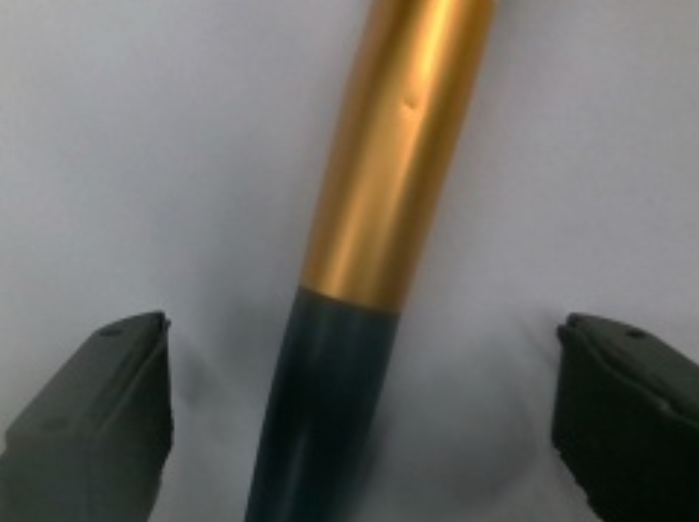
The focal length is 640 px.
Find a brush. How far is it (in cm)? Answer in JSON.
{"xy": [376, 255], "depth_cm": 9.5}
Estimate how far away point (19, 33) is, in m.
0.113
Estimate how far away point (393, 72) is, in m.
0.090
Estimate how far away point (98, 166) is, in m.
0.114
